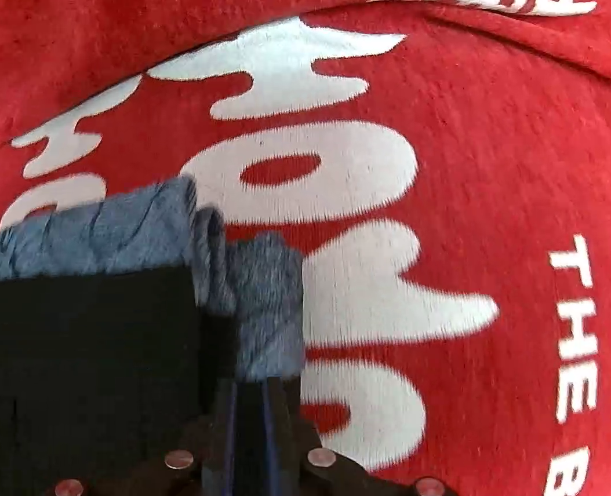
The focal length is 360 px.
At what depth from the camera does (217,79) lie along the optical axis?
232 mm

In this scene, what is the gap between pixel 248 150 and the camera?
213 mm

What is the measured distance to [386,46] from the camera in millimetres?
218

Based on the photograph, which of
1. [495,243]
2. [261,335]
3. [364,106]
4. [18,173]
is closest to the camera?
[261,335]

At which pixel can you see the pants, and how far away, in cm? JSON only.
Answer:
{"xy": [63, 368], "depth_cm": 12.2}

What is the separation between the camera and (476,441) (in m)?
0.15

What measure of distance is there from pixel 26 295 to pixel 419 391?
0.20 meters

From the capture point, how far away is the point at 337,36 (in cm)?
21.8

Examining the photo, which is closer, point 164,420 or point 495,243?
point 164,420

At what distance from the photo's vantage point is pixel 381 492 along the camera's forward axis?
0.07 meters

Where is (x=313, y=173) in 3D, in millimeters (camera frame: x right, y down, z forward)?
(5, -43, 203)

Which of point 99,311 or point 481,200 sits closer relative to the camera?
point 99,311

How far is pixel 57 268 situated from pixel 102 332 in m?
0.04

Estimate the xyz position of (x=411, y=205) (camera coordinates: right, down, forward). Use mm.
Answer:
(58, -24, 189)

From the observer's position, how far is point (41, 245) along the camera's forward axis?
0.14 metres

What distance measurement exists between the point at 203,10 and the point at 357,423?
0.830 ft

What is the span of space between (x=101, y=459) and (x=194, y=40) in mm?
251

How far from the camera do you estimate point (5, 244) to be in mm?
141
